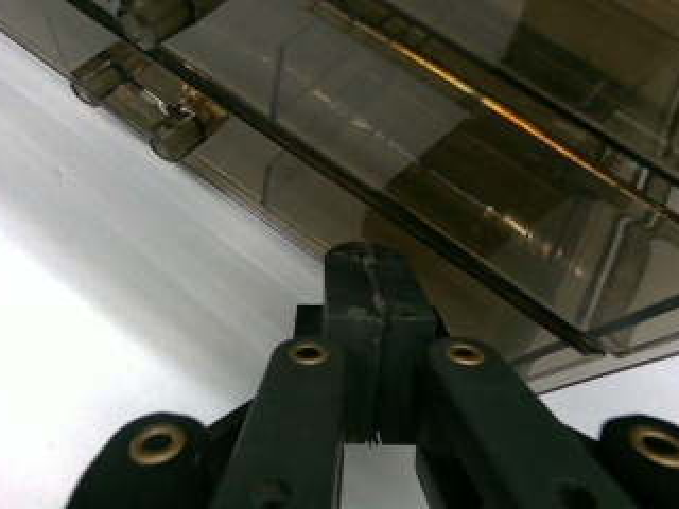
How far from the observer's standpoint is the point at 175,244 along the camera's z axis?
0.119 metres

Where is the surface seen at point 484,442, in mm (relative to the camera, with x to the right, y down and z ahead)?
(16, 21, 53)

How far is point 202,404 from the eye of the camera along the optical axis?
10.3 centimetres

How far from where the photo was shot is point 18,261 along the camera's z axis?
0.110 meters

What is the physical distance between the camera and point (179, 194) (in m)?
0.126

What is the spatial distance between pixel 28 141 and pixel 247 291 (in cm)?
7.6

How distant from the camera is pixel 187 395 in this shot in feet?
0.340

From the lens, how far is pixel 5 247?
0.363 ft

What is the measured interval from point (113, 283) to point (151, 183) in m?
0.031

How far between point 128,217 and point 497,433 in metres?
0.104

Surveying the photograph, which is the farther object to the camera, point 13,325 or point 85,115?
point 85,115

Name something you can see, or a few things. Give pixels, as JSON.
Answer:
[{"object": "lid", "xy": [467, 117]}]

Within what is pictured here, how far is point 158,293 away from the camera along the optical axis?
113 millimetres

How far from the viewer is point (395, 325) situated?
0.072 m

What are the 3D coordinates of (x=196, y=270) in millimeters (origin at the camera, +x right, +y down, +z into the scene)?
(-37, 4, 117)

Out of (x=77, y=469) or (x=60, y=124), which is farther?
(x=60, y=124)

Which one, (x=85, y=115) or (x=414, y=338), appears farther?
(x=85, y=115)
